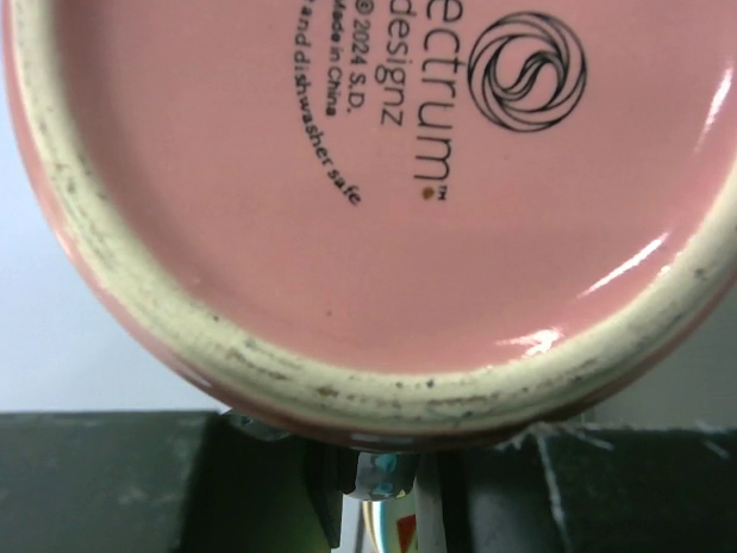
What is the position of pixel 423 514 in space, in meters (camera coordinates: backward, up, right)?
(-0.030, -0.015, 0.004)

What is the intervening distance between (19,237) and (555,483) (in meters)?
0.54

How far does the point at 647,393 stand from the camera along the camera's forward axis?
36.9cm

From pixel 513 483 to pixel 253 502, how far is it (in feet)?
0.06

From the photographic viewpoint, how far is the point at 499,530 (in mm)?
29

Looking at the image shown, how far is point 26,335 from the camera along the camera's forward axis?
18.23 inches

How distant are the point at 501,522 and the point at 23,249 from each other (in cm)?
53.8

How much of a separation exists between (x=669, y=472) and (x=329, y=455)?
0.03 meters

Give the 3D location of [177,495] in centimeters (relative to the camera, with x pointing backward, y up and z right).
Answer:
(-3.0, -1.4, -1.2)

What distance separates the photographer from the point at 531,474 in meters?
0.03

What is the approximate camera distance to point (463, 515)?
30 mm

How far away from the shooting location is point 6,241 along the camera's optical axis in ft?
1.44

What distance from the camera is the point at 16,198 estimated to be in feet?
1.42

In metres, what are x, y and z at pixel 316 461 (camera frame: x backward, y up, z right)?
(-0.046, -0.018, -0.005)

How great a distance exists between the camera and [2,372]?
1.499 ft

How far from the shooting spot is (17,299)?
0.45 m

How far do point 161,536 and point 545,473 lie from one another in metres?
0.03
